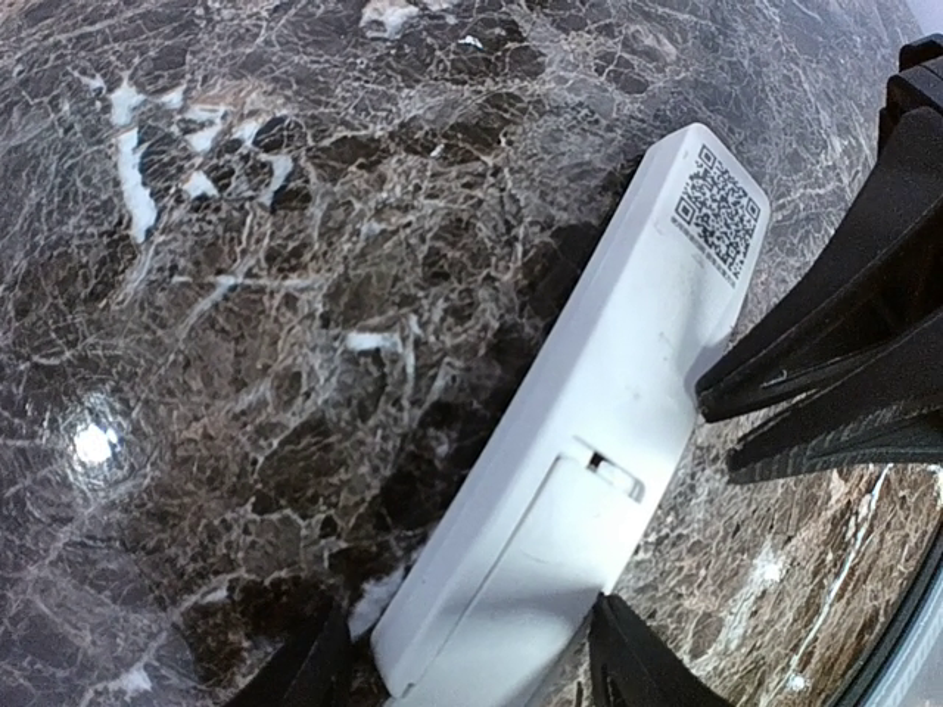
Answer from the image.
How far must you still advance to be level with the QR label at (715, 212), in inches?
2 in
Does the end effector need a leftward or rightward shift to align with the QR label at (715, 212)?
right
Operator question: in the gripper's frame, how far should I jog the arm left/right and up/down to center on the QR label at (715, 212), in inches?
right: 2 in, up: 3 in
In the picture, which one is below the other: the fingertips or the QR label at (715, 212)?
the fingertips
